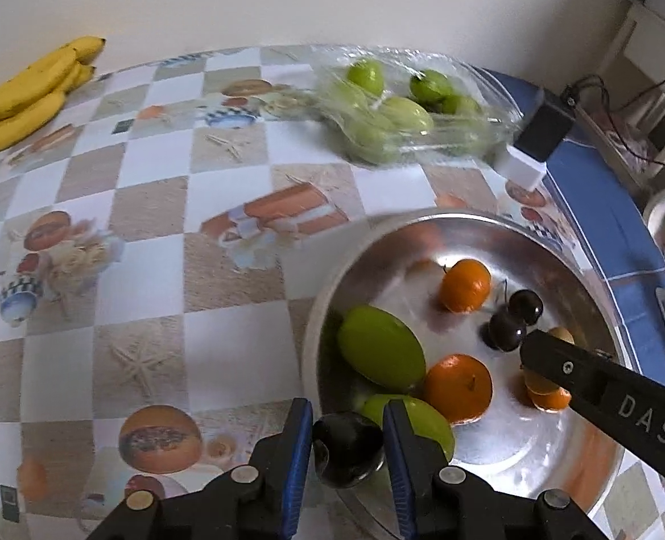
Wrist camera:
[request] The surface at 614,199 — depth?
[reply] Roughly 13.8 inches.
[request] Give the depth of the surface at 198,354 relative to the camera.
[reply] Around 7.5 inches.
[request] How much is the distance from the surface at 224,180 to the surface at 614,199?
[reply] Best guess: 18.4 inches.
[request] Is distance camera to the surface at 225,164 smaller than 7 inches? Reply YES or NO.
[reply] NO.
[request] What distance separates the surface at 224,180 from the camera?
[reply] I'd estimate 10.2 inches.
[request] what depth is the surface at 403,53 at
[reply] About 12.5 inches from the camera.
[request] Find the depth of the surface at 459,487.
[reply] Somewhere near 2.6 inches.
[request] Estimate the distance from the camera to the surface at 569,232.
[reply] Looks like 11.3 inches.
